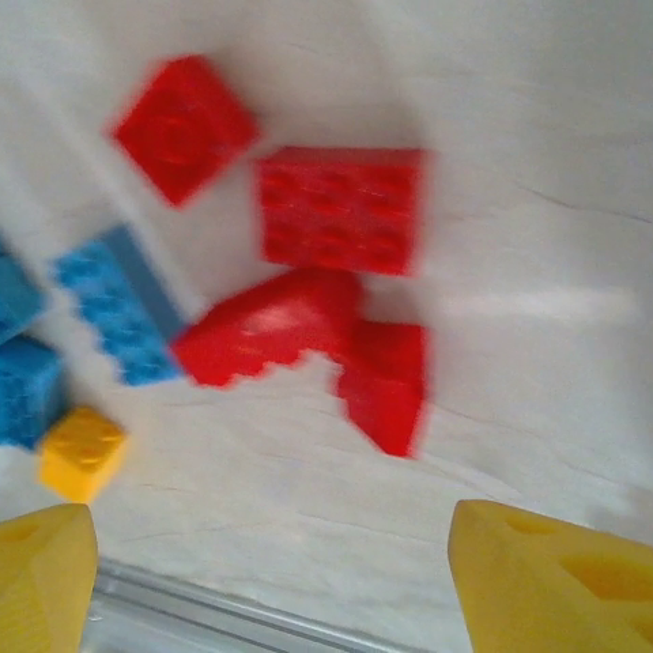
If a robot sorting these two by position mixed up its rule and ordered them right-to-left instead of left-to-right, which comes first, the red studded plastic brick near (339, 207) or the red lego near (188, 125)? the red studded plastic brick
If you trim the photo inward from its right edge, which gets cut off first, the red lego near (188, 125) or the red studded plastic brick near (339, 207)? the red studded plastic brick
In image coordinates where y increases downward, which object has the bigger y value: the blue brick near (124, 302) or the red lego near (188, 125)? the blue brick
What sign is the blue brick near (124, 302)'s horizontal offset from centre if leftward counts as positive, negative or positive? positive
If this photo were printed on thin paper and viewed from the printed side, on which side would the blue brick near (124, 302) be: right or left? left
